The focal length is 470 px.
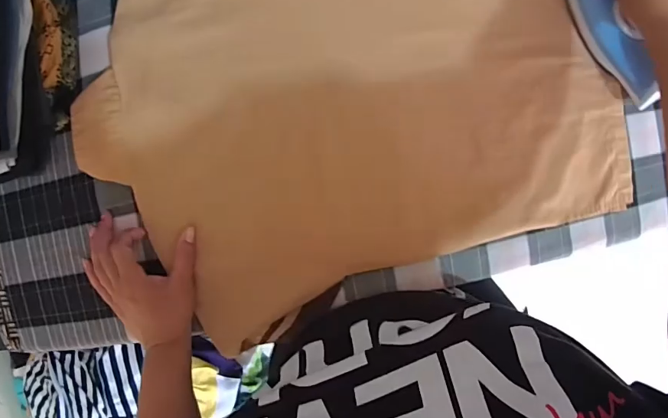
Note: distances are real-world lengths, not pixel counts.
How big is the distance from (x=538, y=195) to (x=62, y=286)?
0.539m

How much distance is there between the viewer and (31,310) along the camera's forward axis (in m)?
0.477

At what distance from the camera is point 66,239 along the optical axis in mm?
470

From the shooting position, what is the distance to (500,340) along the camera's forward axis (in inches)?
10.66

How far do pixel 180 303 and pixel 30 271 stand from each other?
8.29 inches

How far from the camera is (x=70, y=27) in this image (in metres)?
0.445

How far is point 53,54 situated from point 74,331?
0.317 m

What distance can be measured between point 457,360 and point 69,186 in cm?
43.3

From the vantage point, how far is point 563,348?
25.1 centimetres

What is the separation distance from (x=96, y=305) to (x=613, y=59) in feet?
2.090

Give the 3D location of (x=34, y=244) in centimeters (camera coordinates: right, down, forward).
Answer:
(-35.4, 4.2, 47.2)

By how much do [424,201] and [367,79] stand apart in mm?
136

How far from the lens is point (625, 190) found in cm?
46.5

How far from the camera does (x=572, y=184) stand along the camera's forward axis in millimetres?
462

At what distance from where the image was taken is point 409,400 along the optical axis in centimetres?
25.8

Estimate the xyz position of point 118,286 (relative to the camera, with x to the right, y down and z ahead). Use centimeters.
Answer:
(-21.5, 7.7, 43.0)

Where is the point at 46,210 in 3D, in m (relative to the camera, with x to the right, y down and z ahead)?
(-0.332, 0.002, 0.470)

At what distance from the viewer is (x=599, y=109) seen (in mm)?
460
